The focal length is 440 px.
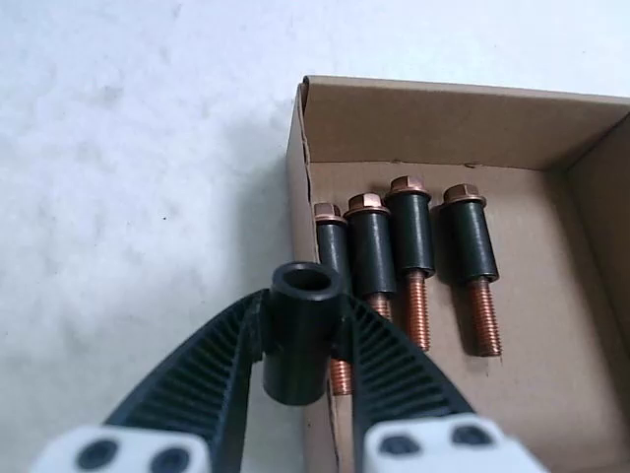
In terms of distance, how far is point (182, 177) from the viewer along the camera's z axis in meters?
0.20

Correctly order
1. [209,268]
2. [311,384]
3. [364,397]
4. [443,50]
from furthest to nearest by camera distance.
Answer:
1. [443,50]
2. [209,268]
3. [311,384]
4. [364,397]

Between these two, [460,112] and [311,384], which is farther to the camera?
[460,112]

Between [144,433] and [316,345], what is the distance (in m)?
0.06

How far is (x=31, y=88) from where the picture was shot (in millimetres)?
205

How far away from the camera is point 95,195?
0.623ft

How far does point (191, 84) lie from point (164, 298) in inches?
4.36

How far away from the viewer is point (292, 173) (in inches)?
7.42

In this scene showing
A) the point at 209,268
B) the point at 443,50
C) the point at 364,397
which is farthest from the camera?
the point at 443,50

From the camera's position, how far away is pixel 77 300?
0.562 feet

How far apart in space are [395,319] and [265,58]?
154 millimetres

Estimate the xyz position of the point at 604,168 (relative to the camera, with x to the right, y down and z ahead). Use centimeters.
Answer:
(13.7, -3.4, 21.8)

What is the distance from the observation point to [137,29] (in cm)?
23.2

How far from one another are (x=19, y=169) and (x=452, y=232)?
0.628ft

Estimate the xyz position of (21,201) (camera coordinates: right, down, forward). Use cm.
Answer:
(-12.4, -1.4, 18.3)

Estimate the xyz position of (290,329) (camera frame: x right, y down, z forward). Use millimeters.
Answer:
(-9, 25, 122)

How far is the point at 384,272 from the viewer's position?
0.18 meters

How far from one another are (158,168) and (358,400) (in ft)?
0.50

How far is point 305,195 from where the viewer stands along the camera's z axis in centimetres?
15.8

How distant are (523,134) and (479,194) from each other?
0.115 ft

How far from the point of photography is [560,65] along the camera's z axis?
0.28 m

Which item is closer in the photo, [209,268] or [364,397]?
[364,397]

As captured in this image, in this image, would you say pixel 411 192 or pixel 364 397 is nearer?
pixel 364 397
